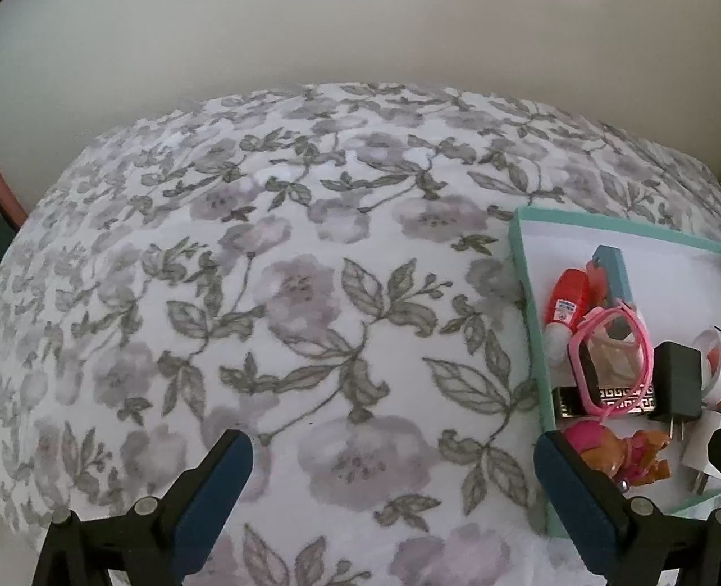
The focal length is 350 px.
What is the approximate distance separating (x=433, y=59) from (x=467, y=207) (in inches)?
12.67

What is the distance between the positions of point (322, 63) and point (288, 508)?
1.894ft

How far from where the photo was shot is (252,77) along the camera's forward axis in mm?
494

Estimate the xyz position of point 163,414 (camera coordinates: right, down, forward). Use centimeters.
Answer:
(-14.2, 8.0, 20.6)

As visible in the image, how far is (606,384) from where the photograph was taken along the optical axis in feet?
0.55

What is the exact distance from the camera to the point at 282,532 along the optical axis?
15.9 centimetres

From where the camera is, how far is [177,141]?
1.418 feet

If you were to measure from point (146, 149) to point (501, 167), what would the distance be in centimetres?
51.4

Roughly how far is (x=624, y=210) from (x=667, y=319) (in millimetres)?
134

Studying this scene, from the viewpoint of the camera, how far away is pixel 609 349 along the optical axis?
0.537 ft

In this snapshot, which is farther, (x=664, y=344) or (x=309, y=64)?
(x=309, y=64)

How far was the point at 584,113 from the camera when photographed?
0.42 meters

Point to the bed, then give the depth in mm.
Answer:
(281,287), 254 mm

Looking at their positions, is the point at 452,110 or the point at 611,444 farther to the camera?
the point at 452,110

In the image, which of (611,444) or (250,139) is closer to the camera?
(611,444)

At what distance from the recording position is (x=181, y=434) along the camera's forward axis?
0.20 metres

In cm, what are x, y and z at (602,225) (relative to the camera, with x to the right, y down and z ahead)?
(20.0, -6.4, 23.5)

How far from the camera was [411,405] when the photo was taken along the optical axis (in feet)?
0.64
